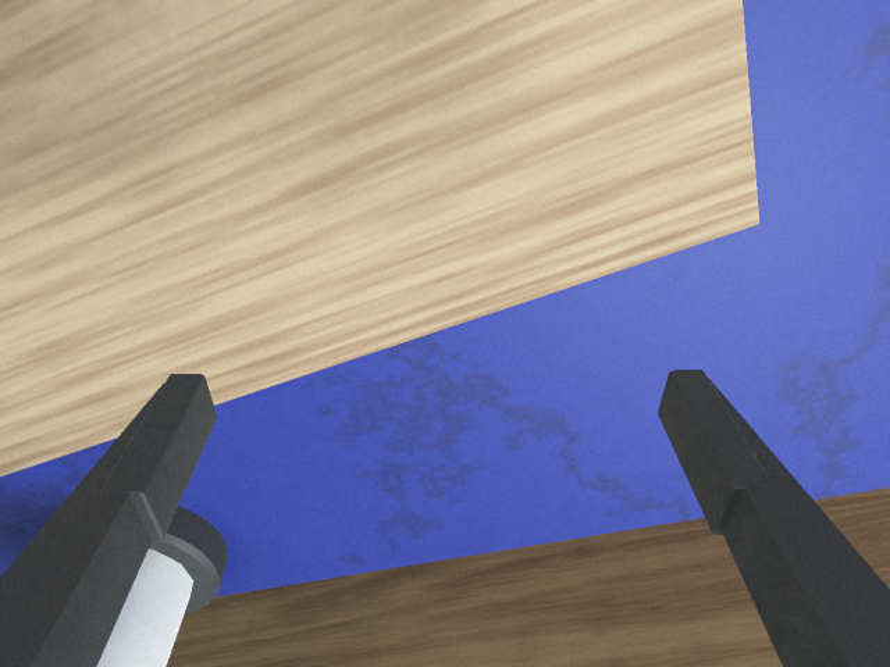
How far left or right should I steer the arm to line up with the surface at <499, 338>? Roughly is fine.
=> Looks like 3cm to the right.
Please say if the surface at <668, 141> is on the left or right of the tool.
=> Right, that's it.
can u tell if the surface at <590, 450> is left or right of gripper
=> It's right for the surface at <590, 450>.
